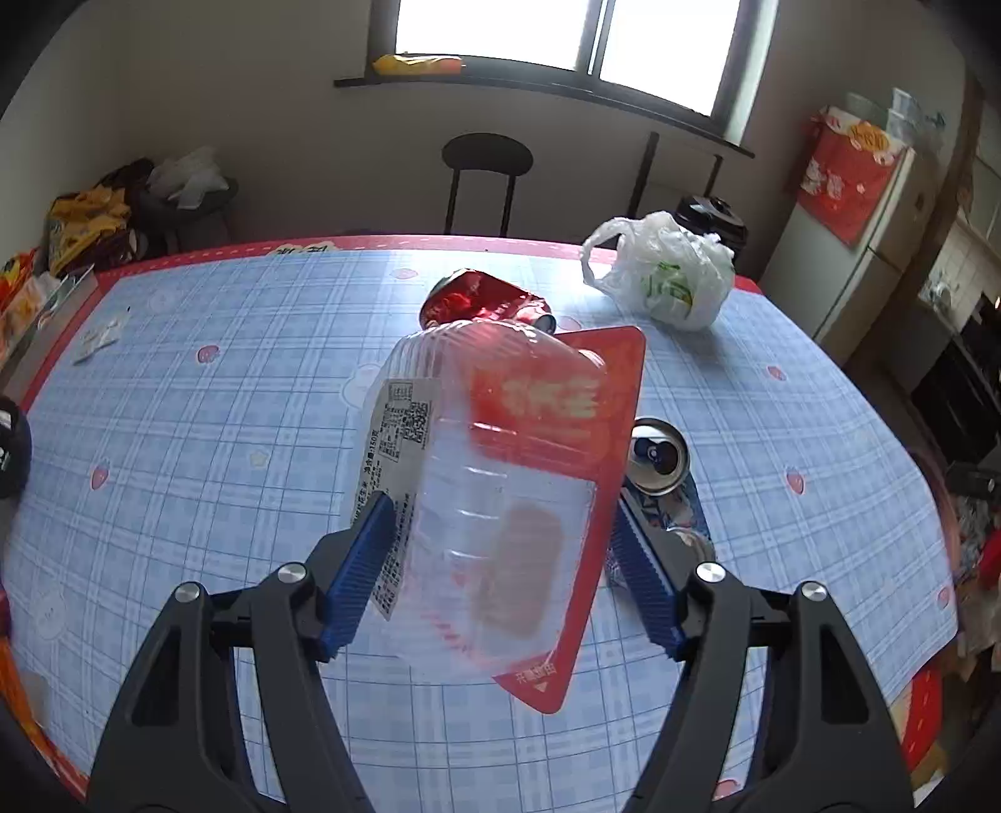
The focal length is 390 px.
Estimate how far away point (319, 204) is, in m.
0.99
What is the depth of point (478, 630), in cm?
10.2
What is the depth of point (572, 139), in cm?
103.1
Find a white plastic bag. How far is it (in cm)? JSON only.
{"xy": [669, 272], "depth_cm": 37.7}
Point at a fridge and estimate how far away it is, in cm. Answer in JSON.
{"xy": [804, 281], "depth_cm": 123.5}
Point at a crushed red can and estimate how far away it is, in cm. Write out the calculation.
Location: (467, 294)
Endpoints: (427, 297), (545, 302)
Apparent size = √((545 - 427)² + (302 - 297)²) = 118 px
Real size ≈ 9.5 cm
Depth = focal length · real size / apparent size = 390 · 9.5 / 118 = 31.4 cm
